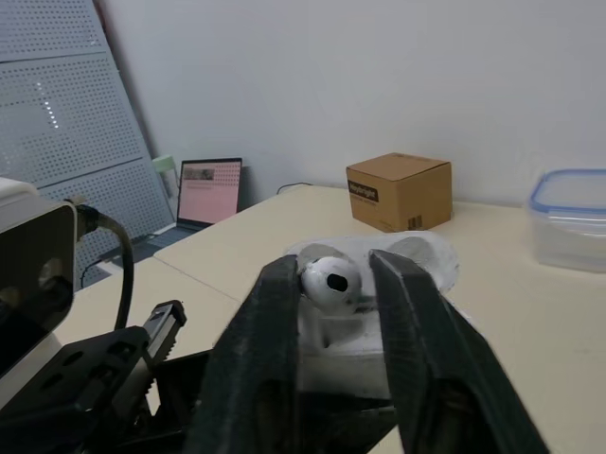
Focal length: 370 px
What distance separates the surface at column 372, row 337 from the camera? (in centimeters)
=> Depth: 9.4 cm.
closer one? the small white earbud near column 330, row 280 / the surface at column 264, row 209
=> The small white earbud near column 330, row 280 is nearer the lens.
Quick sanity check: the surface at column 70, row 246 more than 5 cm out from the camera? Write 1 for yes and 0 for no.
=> 1
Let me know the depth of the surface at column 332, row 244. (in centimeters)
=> It's about 11.4 cm away.
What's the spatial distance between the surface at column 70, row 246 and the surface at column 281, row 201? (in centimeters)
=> Roughly 75.9 cm in a straight line.
